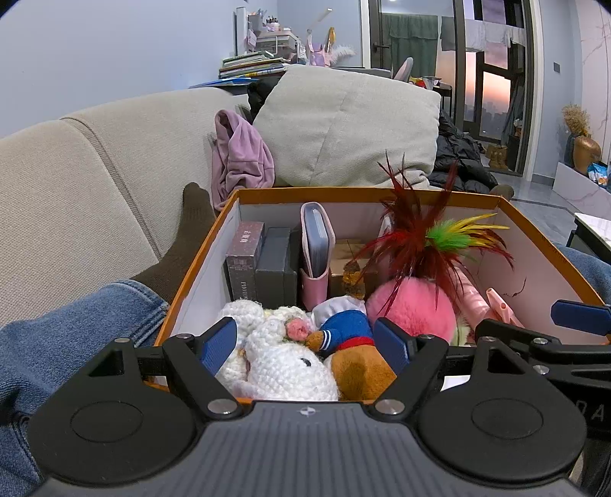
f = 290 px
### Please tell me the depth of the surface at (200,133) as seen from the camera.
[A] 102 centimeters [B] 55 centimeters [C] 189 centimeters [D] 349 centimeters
B

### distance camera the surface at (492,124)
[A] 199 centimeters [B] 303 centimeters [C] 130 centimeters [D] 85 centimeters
B

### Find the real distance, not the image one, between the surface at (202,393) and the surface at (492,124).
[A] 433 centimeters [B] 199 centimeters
A

